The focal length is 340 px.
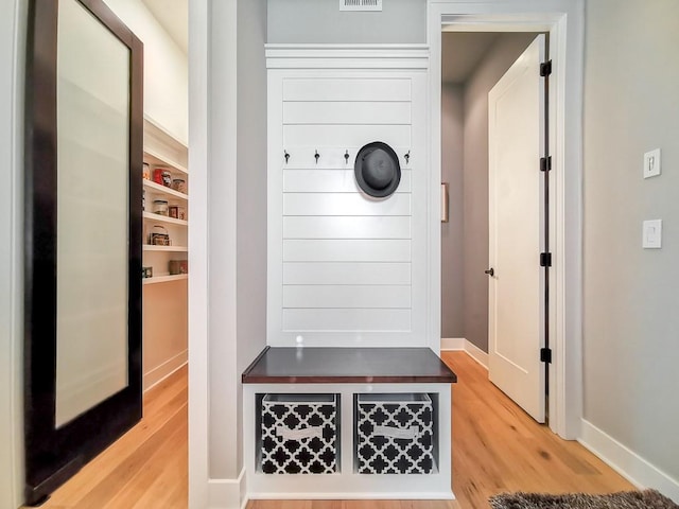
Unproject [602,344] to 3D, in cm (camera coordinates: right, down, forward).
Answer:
(144, 49, 187)

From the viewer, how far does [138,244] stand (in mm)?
1997

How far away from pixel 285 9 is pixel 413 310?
6.34 feet

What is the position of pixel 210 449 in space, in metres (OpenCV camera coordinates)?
(-0.55, 0.83, 1.45)

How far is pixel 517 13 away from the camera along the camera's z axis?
2.02 meters

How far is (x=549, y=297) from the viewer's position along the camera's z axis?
7.09ft

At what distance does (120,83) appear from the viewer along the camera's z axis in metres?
1.88

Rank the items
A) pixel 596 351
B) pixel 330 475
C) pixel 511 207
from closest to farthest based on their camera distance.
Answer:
pixel 330 475
pixel 596 351
pixel 511 207

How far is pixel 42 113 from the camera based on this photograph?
1339 mm

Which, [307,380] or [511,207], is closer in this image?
[307,380]

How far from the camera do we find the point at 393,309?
201 cm

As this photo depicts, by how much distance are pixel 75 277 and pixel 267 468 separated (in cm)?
126

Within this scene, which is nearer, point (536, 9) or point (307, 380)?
point (307, 380)

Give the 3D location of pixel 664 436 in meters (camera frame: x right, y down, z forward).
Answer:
(1.44, 0.81, 1.51)

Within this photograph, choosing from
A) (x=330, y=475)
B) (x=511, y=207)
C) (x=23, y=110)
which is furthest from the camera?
(x=511, y=207)

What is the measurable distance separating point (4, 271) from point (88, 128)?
82 centimetres

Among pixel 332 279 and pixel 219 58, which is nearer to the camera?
pixel 219 58

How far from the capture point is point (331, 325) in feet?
6.60

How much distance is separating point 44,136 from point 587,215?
2.70 m

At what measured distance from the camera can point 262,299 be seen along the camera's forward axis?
1891mm

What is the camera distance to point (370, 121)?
201 cm

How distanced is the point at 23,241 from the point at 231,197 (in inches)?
30.1

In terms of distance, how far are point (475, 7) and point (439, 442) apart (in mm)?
2383
